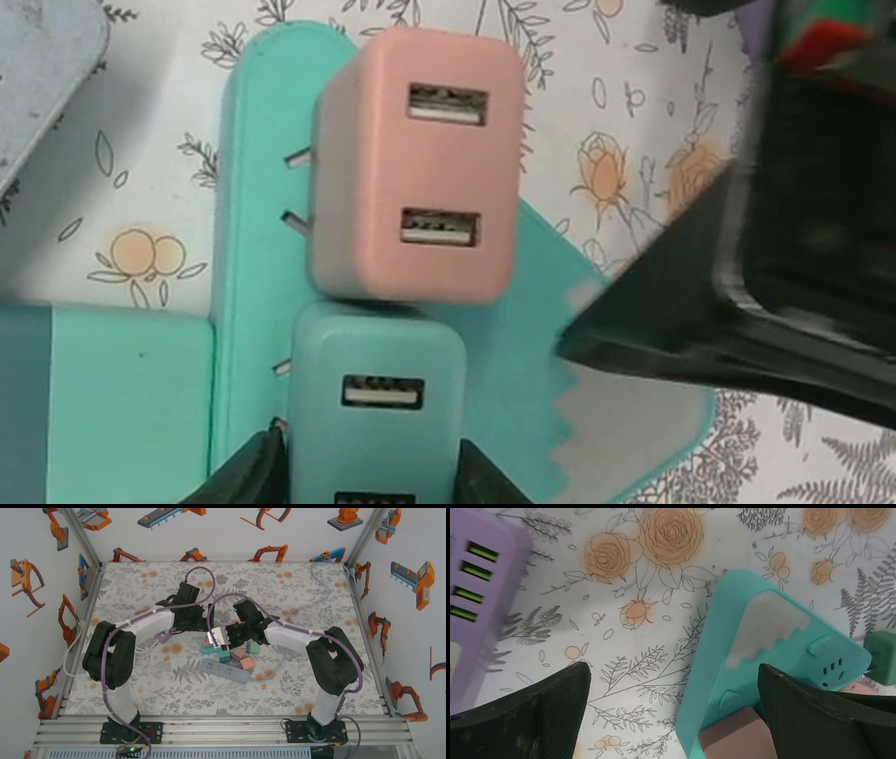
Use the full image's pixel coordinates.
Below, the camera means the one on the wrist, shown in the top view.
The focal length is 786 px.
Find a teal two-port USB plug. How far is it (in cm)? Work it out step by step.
Position in the image: (372, 446)
Endpoints: (287, 433), (457, 450)
Size in pixels = sqrt((457 - 287)^2 + (450 - 433)^2) = 171 px
Real size: about 2.7 cm
Distance from the camera = focal length * real size / size in pixels = 786 * 2.7 / 171 = 12.4 cm
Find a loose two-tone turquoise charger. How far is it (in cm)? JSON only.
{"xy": [100, 406], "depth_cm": 15.1}
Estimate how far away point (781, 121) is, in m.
0.091
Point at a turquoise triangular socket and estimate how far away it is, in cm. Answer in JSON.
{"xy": [253, 257], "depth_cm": 15.3}
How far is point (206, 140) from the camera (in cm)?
18.0
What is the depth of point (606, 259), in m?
0.232
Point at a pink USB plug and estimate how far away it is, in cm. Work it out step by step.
Position in the image: (419, 168)
Endpoints: (408, 301), (423, 31)
Size in pixels = sqrt((423 - 408)^2 + (301 - 31)^2) = 270 px
Real size: about 4.0 cm
Distance from the camera = focal length * real size / size in pixels = 786 * 4.0 / 270 = 11.6 cm
